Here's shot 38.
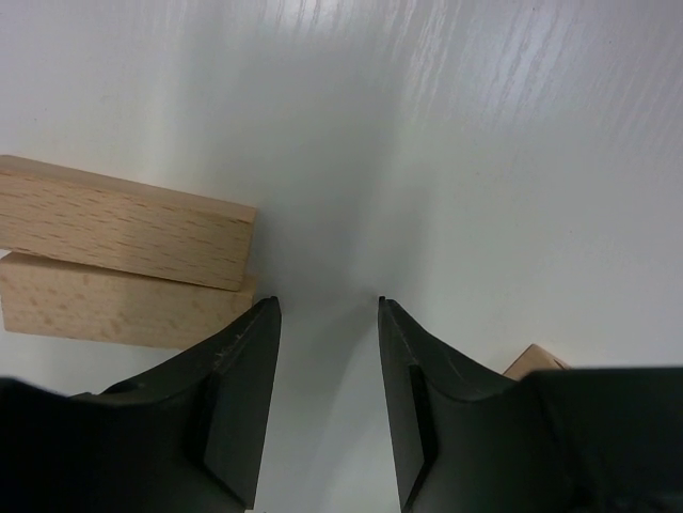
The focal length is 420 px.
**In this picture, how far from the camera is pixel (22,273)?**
12.4 centimeters, roughly.

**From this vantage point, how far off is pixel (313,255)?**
Roughly 14.4 centimeters.

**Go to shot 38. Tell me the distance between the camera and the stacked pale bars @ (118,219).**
Looks like 12.0 centimeters.

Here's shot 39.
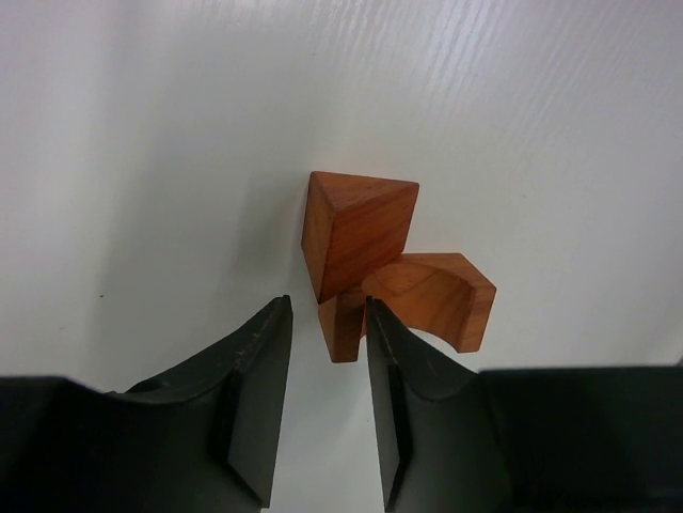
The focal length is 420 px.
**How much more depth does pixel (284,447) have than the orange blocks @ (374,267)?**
My estimate is 5.6 centimeters.

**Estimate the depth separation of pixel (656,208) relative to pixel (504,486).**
That's about 15.8 centimeters.

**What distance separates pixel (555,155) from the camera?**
Roughly 16.4 centimeters.

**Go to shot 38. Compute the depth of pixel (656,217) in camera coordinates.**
Its depth is about 15.0 centimeters.

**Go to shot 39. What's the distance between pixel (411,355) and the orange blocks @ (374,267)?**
Approximately 5.8 centimeters.

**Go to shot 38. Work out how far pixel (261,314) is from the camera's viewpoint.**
The depth is 12.4 centimeters.

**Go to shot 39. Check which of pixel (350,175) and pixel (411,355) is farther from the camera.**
Pixel (350,175) sits farther back.

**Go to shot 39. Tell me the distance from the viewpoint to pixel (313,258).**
13.6 centimeters.

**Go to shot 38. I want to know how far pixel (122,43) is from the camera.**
Roughly 11.3 centimeters.

